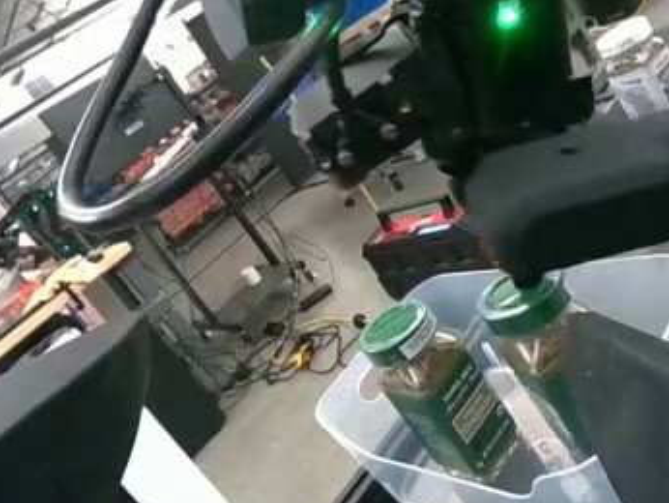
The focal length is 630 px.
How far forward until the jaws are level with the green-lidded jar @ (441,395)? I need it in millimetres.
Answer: about 195 mm
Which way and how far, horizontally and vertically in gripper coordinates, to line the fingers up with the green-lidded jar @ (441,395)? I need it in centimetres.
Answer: 6.5 cm right, then 14.8 cm down
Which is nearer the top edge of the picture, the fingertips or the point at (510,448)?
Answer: the fingertips
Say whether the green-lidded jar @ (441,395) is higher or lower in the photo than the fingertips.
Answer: lower
